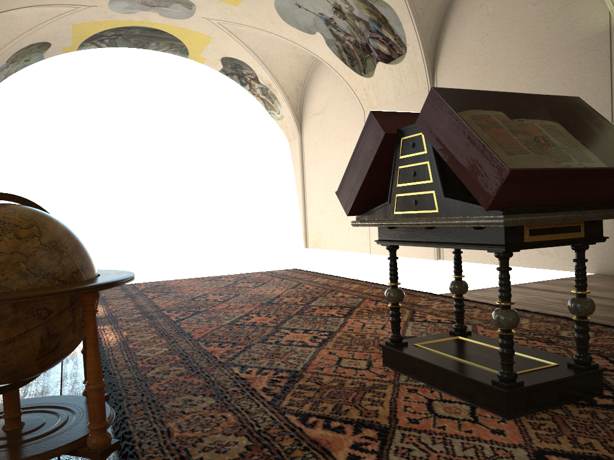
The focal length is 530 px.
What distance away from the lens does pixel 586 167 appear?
2.86m

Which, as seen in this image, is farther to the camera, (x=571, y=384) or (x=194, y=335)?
(x=194, y=335)

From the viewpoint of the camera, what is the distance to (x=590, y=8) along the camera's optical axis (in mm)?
9029

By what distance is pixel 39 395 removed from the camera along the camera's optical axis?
156 inches

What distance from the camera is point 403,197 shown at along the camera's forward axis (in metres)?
3.65

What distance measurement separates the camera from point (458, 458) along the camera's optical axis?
8.47 ft

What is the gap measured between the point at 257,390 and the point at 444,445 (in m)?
1.48

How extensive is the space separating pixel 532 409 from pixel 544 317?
291 cm

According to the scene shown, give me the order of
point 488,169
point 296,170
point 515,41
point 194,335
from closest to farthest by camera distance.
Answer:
point 488,169, point 194,335, point 515,41, point 296,170

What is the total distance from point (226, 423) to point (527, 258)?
8806mm

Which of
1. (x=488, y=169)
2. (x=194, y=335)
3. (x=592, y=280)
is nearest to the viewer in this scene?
(x=488, y=169)

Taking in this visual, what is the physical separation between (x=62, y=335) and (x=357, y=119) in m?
14.5

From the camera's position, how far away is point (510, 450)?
2637 mm

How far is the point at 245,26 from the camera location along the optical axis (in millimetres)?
16138

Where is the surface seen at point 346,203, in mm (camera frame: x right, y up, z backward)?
(313, 207, -4178)

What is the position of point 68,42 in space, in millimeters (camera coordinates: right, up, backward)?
(-7665, 6030, -17264)

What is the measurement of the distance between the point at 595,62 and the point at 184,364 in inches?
330

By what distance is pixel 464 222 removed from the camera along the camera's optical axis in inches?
120

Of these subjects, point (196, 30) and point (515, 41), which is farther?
point (196, 30)

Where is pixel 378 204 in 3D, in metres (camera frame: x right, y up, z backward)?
(0.57, 0.20, -4.20)

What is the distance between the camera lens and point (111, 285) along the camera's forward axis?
8.29ft

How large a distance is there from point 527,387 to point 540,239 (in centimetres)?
86
